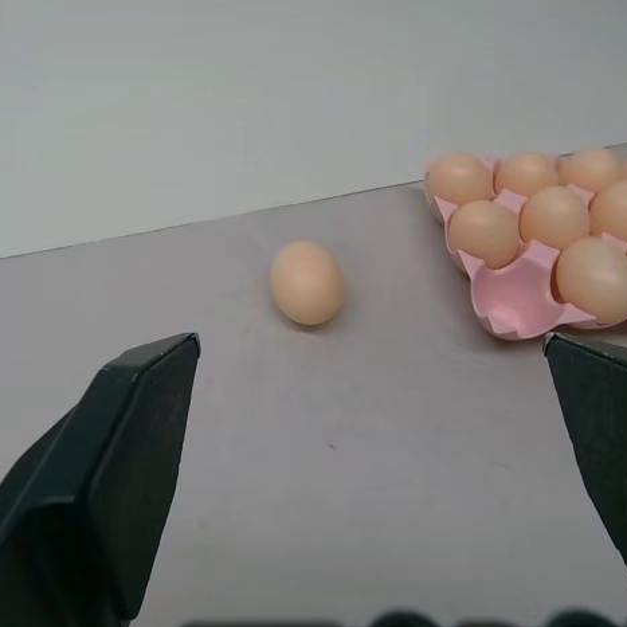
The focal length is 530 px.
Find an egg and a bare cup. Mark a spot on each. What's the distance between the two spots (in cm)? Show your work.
Egg: pixel (306, 282), depth ≈ 27.5 cm
Bare cup: pixel (510, 302), depth ≈ 30.1 cm
Difference across the image ≈ 11.6 cm
Depth difference = 30.1 - 27.5 = 2.6 cm
Straight-line distance = √(difference across the image² + depth difference²) = √(11.6² + 2.6²) = 11.9 cm
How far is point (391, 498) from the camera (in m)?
0.238
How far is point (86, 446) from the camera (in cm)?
6.3
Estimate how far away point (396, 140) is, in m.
0.408
